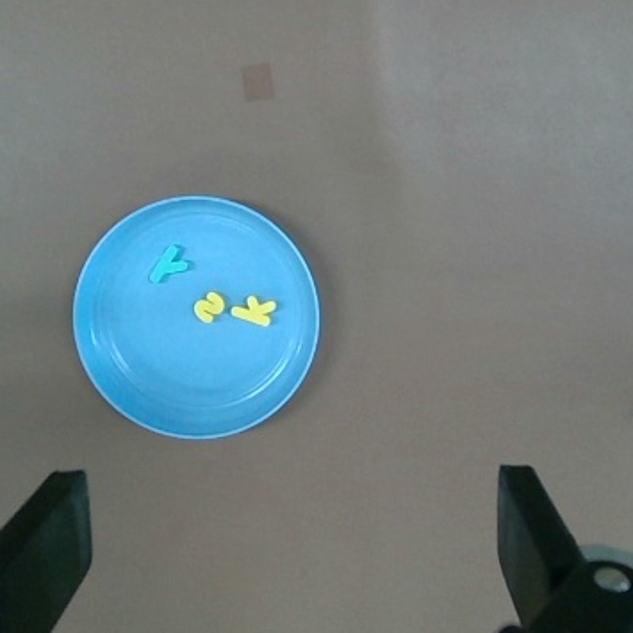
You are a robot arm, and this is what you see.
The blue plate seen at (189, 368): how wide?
197 millimetres.
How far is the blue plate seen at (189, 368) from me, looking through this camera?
578 millimetres.
